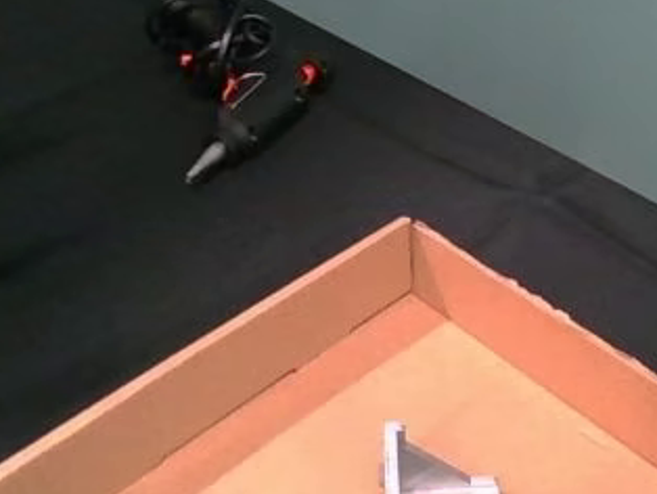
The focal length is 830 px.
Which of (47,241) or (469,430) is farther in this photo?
(47,241)

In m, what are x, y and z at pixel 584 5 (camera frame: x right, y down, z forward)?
(0.222, -0.208, 0.712)

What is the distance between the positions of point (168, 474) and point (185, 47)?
288mm

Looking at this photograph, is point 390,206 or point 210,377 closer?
point 210,377

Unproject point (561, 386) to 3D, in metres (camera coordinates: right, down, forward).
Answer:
(0.090, 0.053, 0.308)

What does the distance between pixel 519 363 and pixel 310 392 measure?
84mm

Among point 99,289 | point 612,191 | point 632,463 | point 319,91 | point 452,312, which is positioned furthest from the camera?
point 319,91

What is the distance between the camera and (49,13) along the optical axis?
0.59m

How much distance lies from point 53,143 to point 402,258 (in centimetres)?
22.6

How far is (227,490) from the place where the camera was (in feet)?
0.96

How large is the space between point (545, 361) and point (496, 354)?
26 mm

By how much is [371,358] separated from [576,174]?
0.16 meters

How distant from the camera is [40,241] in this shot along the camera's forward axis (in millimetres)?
408

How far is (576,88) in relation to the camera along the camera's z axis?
76.3 cm

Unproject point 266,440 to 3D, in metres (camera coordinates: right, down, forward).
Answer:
(-0.023, 0.073, 0.308)

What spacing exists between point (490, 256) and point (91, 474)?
7.76 inches

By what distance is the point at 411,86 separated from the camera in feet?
1.61

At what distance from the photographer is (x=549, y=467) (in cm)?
28.9

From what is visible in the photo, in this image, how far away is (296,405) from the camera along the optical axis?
1.046ft

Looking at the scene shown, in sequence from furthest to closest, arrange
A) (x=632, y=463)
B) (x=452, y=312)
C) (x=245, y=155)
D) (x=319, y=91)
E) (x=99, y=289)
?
(x=319, y=91), (x=245, y=155), (x=99, y=289), (x=452, y=312), (x=632, y=463)

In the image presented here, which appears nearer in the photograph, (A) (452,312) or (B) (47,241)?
(A) (452,312)

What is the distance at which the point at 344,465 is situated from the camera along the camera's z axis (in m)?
0.30

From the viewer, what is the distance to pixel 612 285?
1.175 feet
